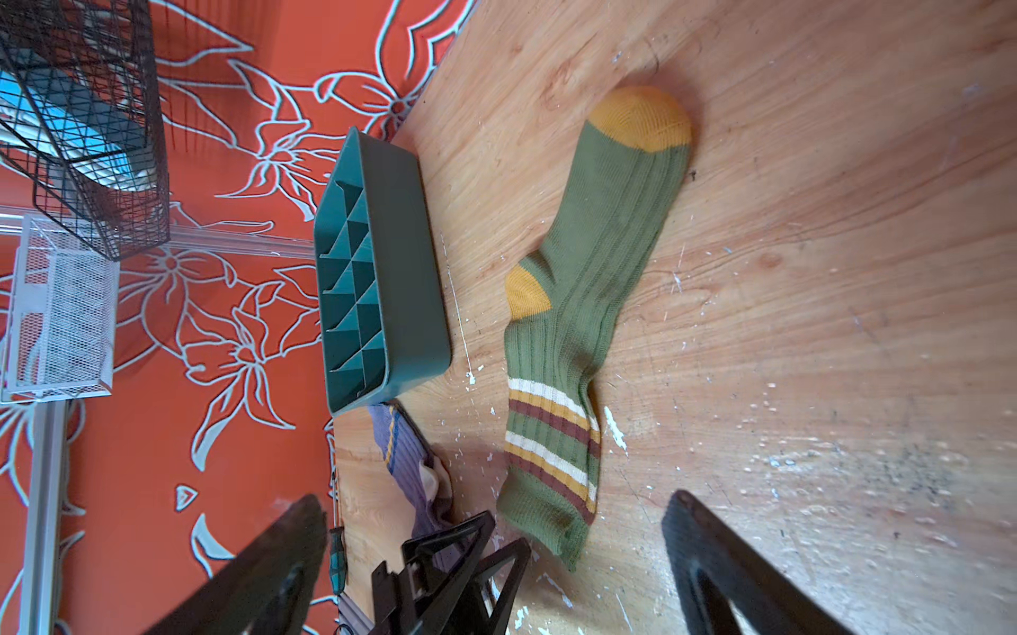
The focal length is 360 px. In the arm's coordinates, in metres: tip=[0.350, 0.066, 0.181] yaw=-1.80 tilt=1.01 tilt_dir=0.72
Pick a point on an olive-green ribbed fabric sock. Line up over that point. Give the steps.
Olive-green ribbed fabric sock: at (570, 285)
Spot straight below the gripper: (727, 412)
Error right in the image ≈ -0.099 m
Error up in the image ≈ 0.073 m
Image right, in the arm's axes = (cos(yaw), sin(yaw)) = (cos(-1.80), sin(-1.80)) = (-0.227, -0.974)
Image up, in the arm's axes = (-sin(yaw), cos(yaw)) = (0.974, -0.227)
Move = error right × image right + error up × image up = -0.099 × (-0.227, -0.974) + 0.073 × (0.974, -0.227) = (0.094, 0.080) m
Target = tip + move = (0.350, 0.066) + (0.094, 0.080) = (0.444, 0.146) m
Distance to move = √(0.094² + 0.080²) = 0.123 m
Lined up to begin with (within 0.02 m)? 0.123 ≥ 0.02, so no
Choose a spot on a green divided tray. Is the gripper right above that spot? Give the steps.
Green divided tray: at (386, 345)
Spot straight below the gripper: (727, 412)
Error right in the image ≈ -0.271 m
Error up in the image ≈ 0.027 m
Image right, in the arm's axes = (cos(yaw), sin(yaw)) = (cos(-1.80), sin(-1.80)) = (-0.227, -0.974)
Image up, in the arm's axes = (-sin(yaw), cos(yaw)) = (0.974, -0.227)
Move = error right × image right + error up × image up = -0.271 × (-0.227, -0.974) + 0.027 × (0.974, -0.227) = (0.088, 0.258) m
Target = tip + move = (0.350, 0.066) + (0.088, 0.258) = (0.438, 0.324) m
Distance to move = √(0.088² + 0.258²) = 0.273 m
Lined up (within 0.02 m)? 0.273 ≥ 0.02, so no
